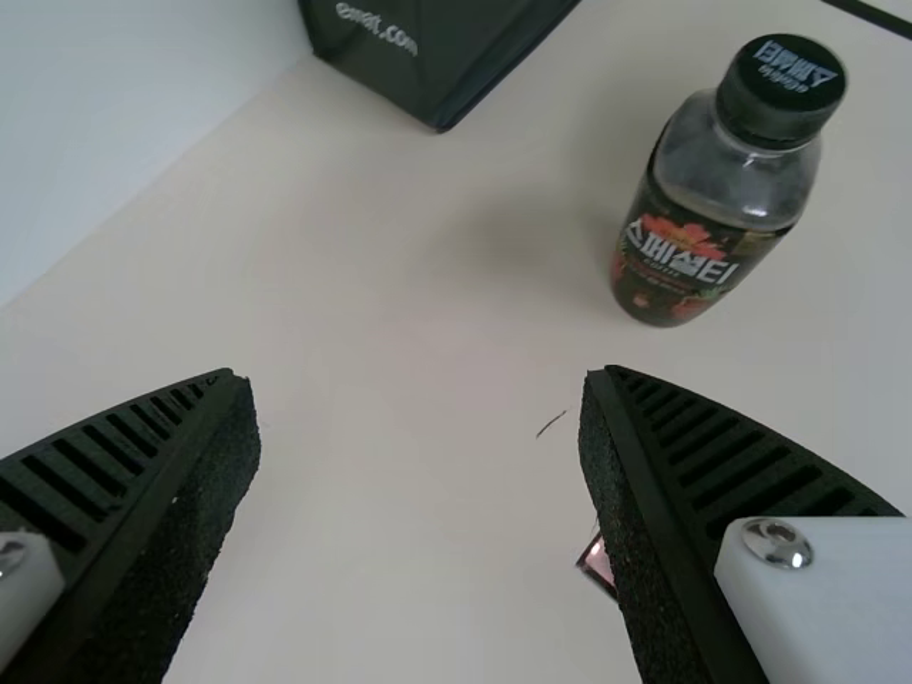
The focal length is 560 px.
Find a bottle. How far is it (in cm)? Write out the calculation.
Position in the image: (704, 214)
Endpoints: (653, 152), (803, 210)
Span in the image = sqrt((803 - 653)^2 + (210 - 152)^2) = 161 px
True span: about 6.5 cm
Distance = focal length * true span / span in the image = 560 * 6.5 / 161 = 22.6 cm
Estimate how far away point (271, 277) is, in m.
0.356
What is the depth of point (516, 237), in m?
0.359
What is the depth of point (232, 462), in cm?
10.6
